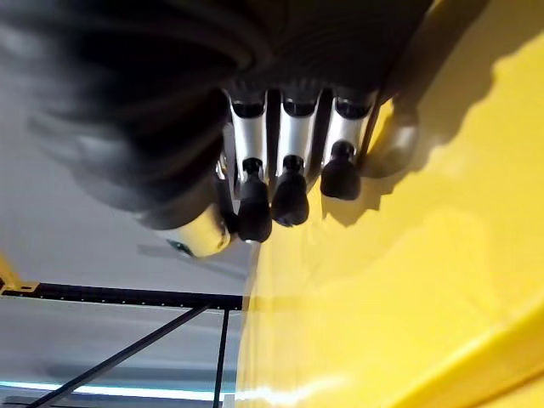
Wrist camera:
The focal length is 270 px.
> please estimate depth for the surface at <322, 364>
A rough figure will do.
6 inches.
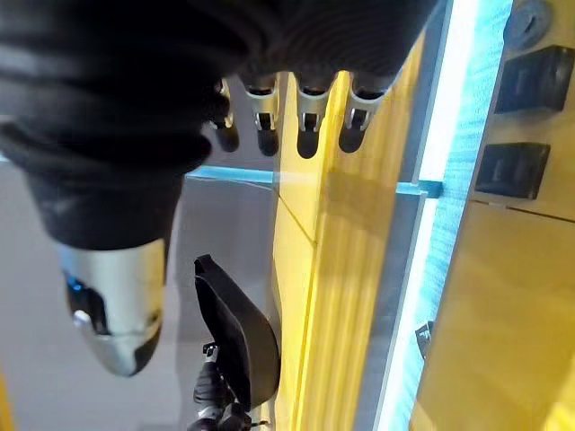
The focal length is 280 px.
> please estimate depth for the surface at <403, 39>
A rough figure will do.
3 inches.
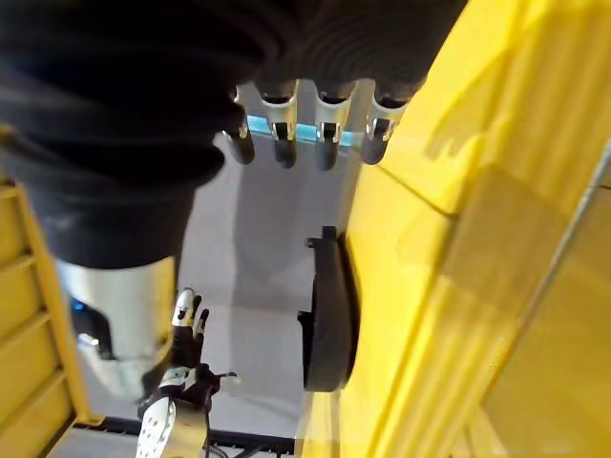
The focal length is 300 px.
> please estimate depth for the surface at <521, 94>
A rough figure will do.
5 inches.
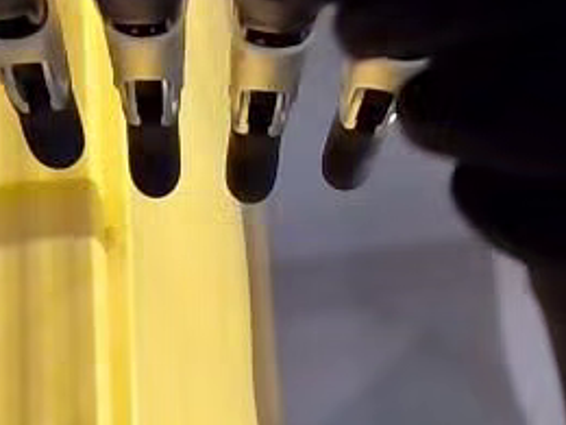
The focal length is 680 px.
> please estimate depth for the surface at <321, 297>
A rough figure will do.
35 inches.
